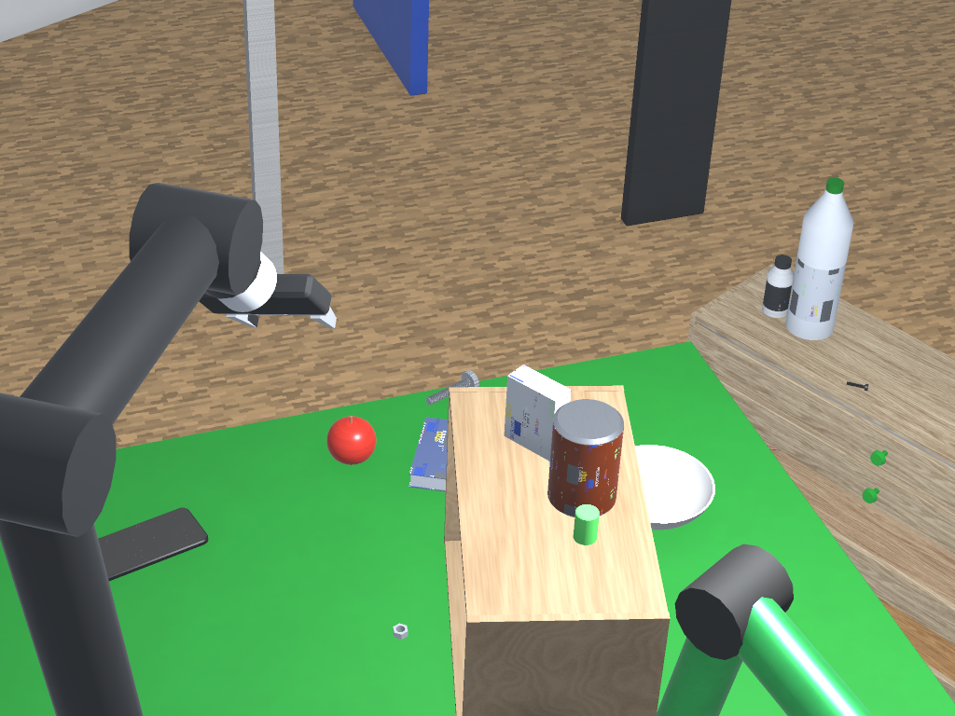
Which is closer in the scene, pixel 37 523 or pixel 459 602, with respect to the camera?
pixel 37 523

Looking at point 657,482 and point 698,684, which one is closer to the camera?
point 698,684

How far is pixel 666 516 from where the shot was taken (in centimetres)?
228.1

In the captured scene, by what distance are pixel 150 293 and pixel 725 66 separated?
370.4cm

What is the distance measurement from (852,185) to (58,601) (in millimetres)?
3452

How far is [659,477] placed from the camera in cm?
233.2

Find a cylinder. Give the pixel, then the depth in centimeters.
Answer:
(586, 524), 186.7 centimeters

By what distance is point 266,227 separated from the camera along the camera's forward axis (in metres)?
3.923

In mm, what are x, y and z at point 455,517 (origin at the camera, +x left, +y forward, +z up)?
(27, 2202, -195)

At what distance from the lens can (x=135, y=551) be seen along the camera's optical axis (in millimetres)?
2191

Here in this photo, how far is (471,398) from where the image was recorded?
2076 mm

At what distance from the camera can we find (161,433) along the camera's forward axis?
12.169 ft

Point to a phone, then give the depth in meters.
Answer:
(150, 542), 2.205 meters

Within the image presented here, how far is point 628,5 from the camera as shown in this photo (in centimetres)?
535.6

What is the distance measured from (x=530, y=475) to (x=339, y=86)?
3.086 m

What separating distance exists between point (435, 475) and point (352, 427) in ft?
0.401

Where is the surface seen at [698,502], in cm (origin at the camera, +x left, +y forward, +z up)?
(-28.0, 228.7, -18.3)

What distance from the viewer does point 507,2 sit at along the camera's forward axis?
534.2 centimetres

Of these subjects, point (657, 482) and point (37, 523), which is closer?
point (37, 523)
